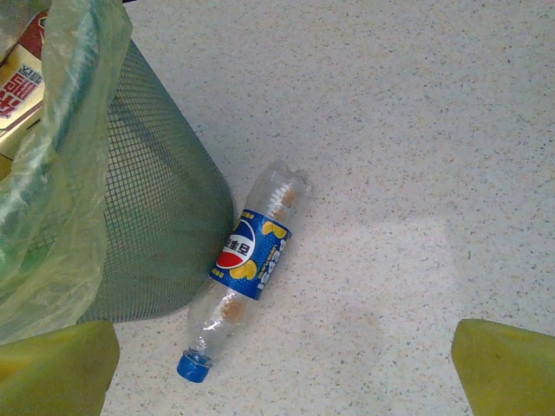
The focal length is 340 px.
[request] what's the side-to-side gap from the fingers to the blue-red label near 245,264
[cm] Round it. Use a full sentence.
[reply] Relative to the jaws, the side-to-side position of the blue-red label near 245,264 is 3 cm left.
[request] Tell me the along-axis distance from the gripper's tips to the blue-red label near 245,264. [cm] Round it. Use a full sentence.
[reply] For the fingertips to be even with the blue-red label near 245,264, the arm must advance 20 cm.
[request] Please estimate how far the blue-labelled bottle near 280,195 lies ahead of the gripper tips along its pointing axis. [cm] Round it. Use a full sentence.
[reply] For the fingertips to be even with the blue-labelled bottle near 280,195, the arm must advance 25 cm.
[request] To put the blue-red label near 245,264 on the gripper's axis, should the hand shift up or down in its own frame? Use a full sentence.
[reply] For pointing at the blue-red label near 245,264, the required vertical shift in the gripper's own frame is down.
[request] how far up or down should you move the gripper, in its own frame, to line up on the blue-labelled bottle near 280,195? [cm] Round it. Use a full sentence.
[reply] The up/down offset of the blue-labelled bottle near 280,195 from the tool axis, in the tool frame, is 7 cm down.
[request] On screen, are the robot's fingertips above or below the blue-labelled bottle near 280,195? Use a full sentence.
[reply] The robot's fingertips appear below the blue-labelled bottle near 280,195 in the photo.
